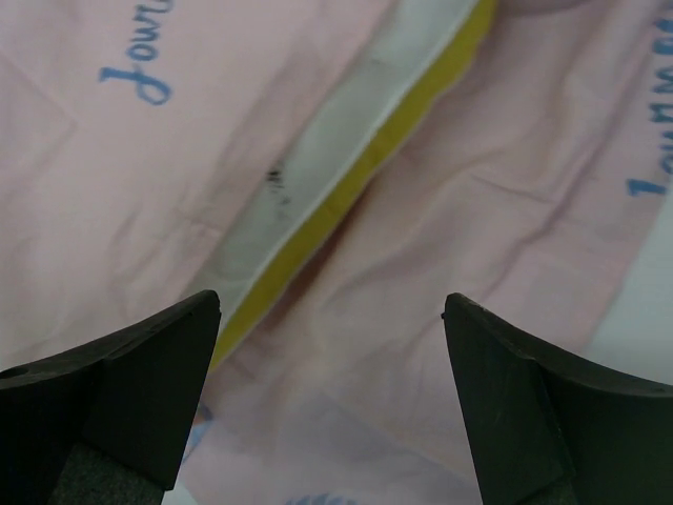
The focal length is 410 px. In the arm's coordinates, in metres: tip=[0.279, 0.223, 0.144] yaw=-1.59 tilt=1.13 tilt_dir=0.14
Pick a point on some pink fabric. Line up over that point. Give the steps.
Pink fabric: pixel (506, 207)
Going straight down, the gripper lands at: (398, 322)
Gap right in the picture ≈ 0.071 m
Gap up in the picture ≈ 0.070 m
Picture right, in the arm's axes = (cos(yaw), sin(yaw)) = (cos(-1.59), sin(-1.59)) = (-0.019, -1.000)
Picture up, in the arm's axes = (-sin(yaw), cos(yaw)) = (1.000, -0.019)
Move = gap right * picture right + gap up * picture up = 0.071 * (-0.019, -1.000) + 0.070 * (1.000, -0.019) = (0.069, -0.072) m
New position = tip + move = (0.279, 0.223) + (0.069, -0.072) = (0.348, 0.151) m
Length of the move = sqrt(0.069^2 + (-0.072)^2) = 0.100 m
Lined up already (within 0.02 m)? 0.100 >= 0.02, so no
